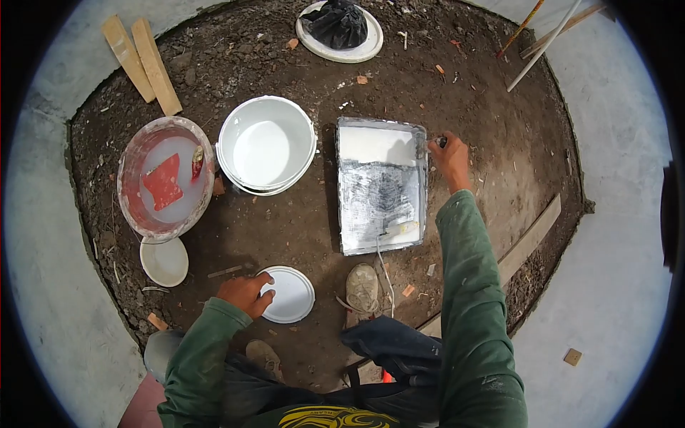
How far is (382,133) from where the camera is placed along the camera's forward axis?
0.601m

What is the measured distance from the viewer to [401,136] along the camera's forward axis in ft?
2.041

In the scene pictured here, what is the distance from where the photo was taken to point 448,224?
1.280ft

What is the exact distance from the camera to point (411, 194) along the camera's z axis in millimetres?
632

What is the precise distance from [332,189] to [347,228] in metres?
0.113

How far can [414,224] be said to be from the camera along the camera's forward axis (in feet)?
2.053

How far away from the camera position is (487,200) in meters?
0.788

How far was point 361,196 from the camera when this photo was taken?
1.915 ft

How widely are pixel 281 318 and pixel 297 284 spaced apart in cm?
11.8

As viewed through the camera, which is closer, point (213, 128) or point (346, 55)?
point (213, 128)

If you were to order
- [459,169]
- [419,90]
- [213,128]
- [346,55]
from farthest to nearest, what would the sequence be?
1. [419,90]
2. [346,55]
3. [213,128]
4. [459,169]

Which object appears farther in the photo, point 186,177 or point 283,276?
point 283,276

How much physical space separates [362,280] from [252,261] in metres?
0.307

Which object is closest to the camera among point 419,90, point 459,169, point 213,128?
point 459,169

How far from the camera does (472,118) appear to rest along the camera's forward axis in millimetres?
736

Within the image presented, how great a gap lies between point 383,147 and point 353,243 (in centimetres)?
28.7

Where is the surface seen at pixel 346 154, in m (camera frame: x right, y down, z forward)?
(0.012, -0.169, 0.585)

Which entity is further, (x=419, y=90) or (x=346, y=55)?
(x=419, y=90)

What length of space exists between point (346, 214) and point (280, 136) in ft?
0.852

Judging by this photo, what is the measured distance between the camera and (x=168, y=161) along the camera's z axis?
1.262ft

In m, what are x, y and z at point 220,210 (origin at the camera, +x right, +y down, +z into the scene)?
(-0.316, -0.015, 0.516)

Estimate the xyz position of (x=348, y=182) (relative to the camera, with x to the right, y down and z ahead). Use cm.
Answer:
(1.8, -8.7, 57.0)

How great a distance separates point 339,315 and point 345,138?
0.527 m
